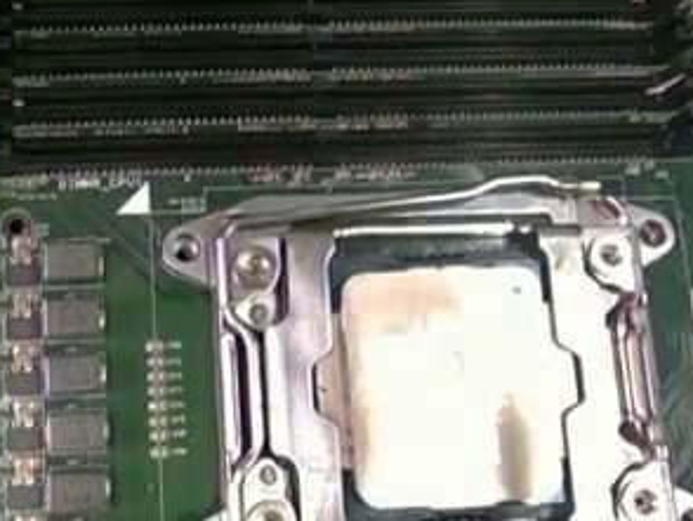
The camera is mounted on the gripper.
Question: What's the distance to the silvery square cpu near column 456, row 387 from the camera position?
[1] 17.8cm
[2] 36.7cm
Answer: 1

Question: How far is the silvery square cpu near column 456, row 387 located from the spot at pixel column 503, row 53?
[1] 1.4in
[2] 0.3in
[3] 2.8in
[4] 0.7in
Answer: 3

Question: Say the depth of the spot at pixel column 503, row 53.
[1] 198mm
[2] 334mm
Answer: 1

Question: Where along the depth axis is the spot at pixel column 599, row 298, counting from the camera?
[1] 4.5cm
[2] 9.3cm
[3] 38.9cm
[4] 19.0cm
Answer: 4

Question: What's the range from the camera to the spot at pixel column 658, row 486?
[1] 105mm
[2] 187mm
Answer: 2

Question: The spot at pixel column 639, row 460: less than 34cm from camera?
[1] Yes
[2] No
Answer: 1

